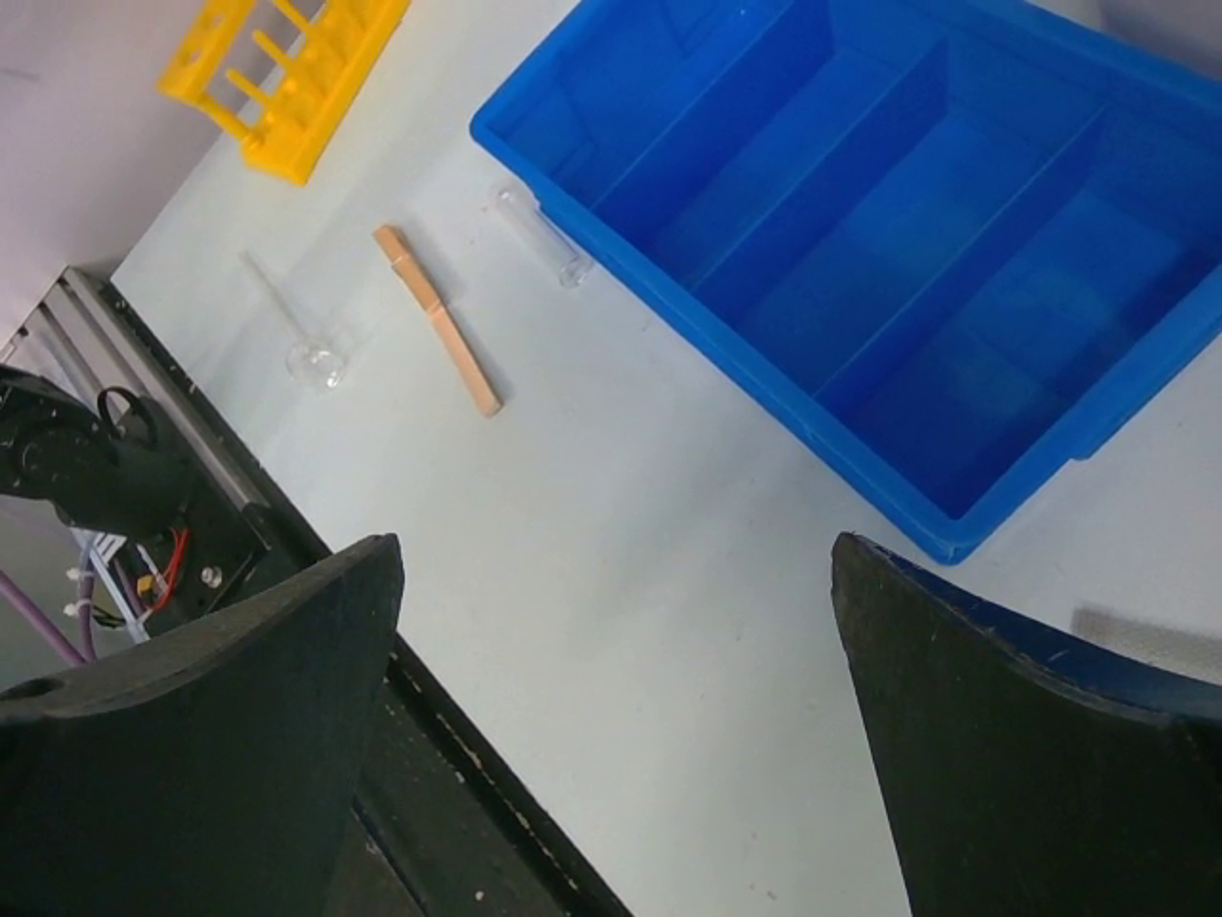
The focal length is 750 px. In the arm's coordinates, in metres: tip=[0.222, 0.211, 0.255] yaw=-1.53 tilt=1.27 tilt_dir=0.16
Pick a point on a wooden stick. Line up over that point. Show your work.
Wooden stick: at (388, 237)
Going straight down, the gripper lands at: (802, 659)
Gap right in the image: about -0.255 m
Gap up in the image: about 0.297 m
Image right, in the arm's axes = (cos(yaw), sin(yaw)) = (cos(-1.53), sin(-1.53)) = (0.041, -0.999)
Image up, in the arm's axes = (-sin(yaw), cos(yaw)) = (0.999, 0.041)
Move = gap right * image right + gap up * image up = -0.255 * (0.041, -0.999) + 0.297 * (0.999, 0.041) = (0.286, 0.267) m
Target = tip + move = (0.222, 0.211) + (0.286, 0.267) = (0.508, 0.478) m
Distance to move = sqrt(0.286^2 + 0.267^2) = 0.391 m
Lined up before the move (within 0.02 m)? 0.391 >= 0.02, so no
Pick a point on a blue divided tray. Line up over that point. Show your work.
Blue divided tray: at (930, 218)
Going straight down, the gripper lands at: (802, 659)
Gap right in the image: about 0.089 m
Gap up in the image: about 0.218 m
Image right, in the arm's axes = (cos(yaw), sin(yaw)) = (cos(-1.53), sin(-1.53)) = (0.041, -0.999)
Image up, in the arm's axes = (-sin(yaw), cos(yaw)) = (0.999, 0.041)
Move = gap right * image right + gap up * image up = 0.089 * (0.041, -0.999) + 0.218 * (0.999, 0.041) = (0.221, -0.080) m
Target = tip + move = (0.222, 0.211) + (0.221, -0.080) = (0.443, 0.131) m
Distance to move = sqrt(0.221^2 + (-0.080)^2) = 0.235 m
Lined up before the move (within 0.02 m)? 0.235 >= 0.02, so no
